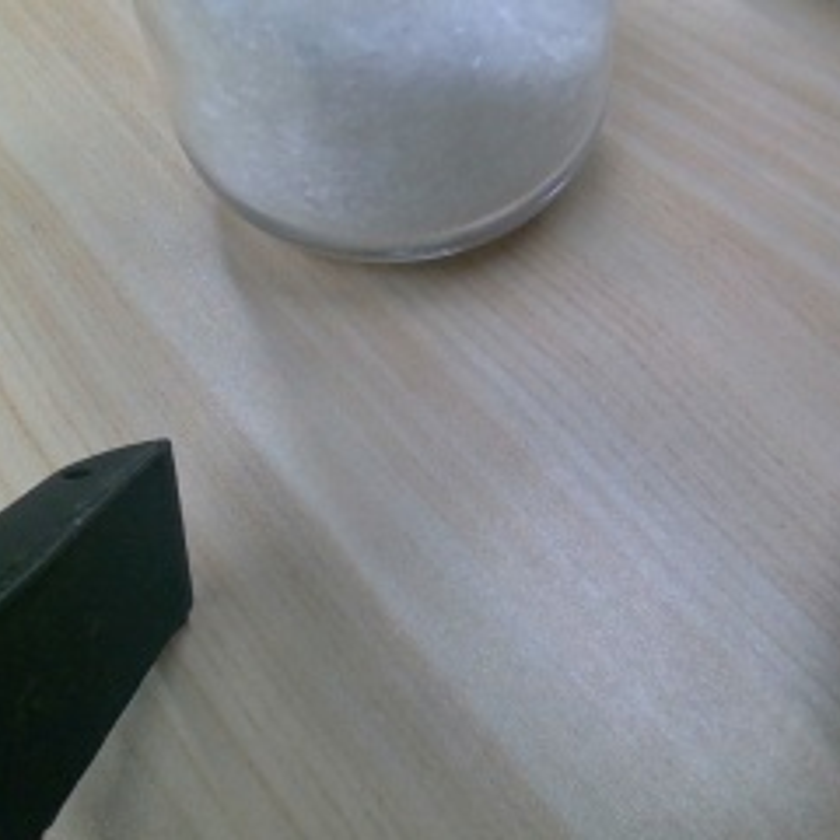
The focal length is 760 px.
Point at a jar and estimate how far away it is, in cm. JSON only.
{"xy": [386, 120], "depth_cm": 12.7}
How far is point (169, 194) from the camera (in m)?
0.178
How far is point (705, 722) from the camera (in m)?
0.125
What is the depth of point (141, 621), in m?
0.088
